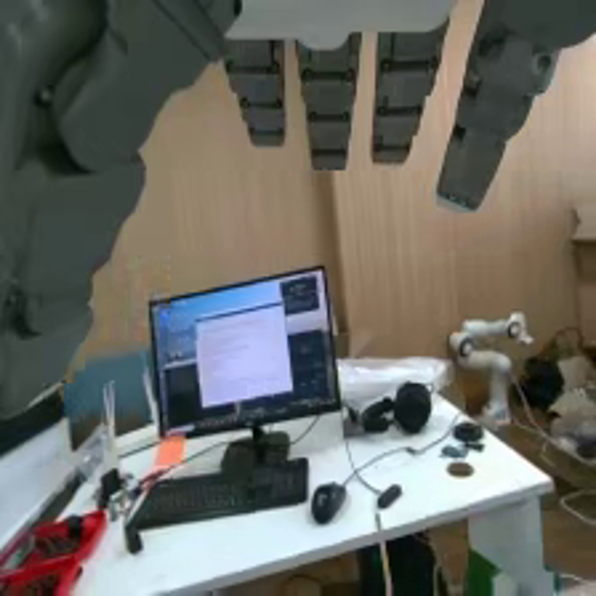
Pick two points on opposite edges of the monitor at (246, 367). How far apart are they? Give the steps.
Actual size ≈ 54.0 cm
Edge pixels: (155, 378), (334, 358)
Apparent size = √((334 − 155)² + (378 − 358)²) = 180 px
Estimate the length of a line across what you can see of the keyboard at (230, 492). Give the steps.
Actual size ≈ 43.3 cm
Edge pixels: (142, 507), (308, 480)
Apparent size = √((308 − 142)² + (507 − 480)²) = 168 px
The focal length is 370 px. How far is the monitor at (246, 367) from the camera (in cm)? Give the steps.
Depth = focal length × actual size ÷ apparent size = 370 × 54.0 ÷ 180 = 111.0 cm
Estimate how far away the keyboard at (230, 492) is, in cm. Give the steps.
Depth = focal length × actual size ÷ apparent size = 370 × 43.3 ÷ 168 = 95.4 cm
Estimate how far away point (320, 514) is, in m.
0.781
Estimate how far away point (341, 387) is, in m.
1.137
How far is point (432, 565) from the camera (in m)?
1.015
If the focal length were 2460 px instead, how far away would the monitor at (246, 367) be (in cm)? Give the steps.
Depth = focal length × actual size ÷ apparent size = 2460 × 54.0 ÷ 180 = 738.0 cm
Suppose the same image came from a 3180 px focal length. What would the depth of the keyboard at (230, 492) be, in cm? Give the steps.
Depth = focal length × actual size ÷ apparent size = 3180 × 43.3 ÷ 168 = 819.6 cm
